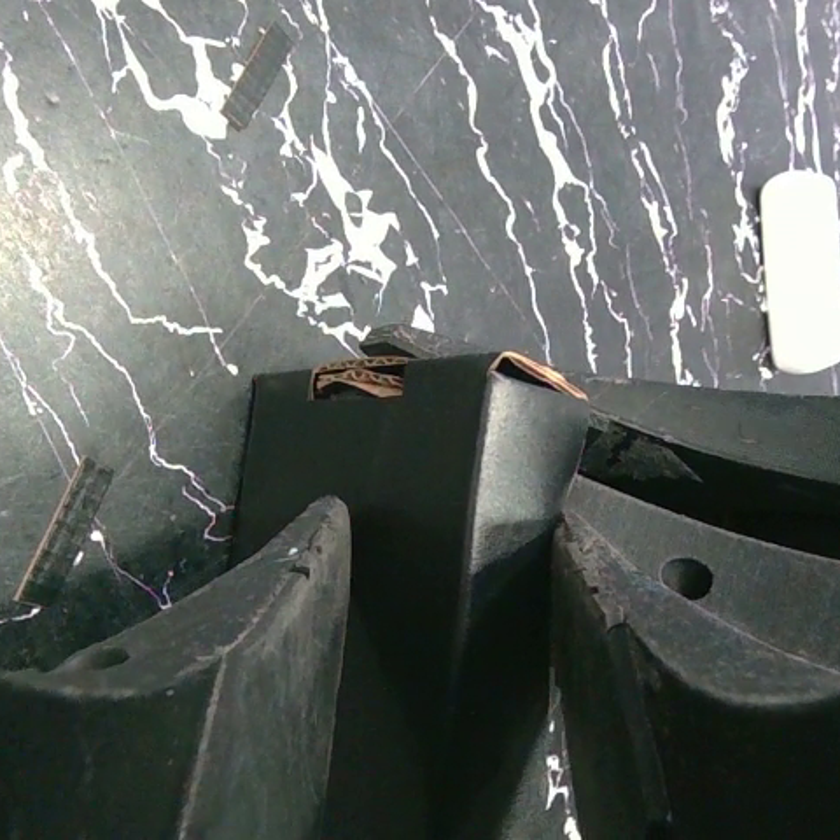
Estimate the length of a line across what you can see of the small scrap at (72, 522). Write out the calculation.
Real size ≈ 2.9 cm
Endpoints: (32, 605), (99, 468)
Size in pixels = √((99 - 32)² + (605 - 468)²) = 153 px
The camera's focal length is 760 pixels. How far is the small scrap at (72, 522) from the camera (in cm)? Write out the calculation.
Distance from the camera = focal length × real size / size in pixels = 760 × 2.9 / 153 = 14.4 cm
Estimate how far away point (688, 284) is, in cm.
34.5
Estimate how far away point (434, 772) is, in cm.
12.3
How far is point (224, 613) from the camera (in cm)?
8.9
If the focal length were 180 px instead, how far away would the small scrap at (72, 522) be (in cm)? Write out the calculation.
Distance from the camera = focal length × real size / size in pixels = 180 × 2.9 / 153 = 3.4 cm
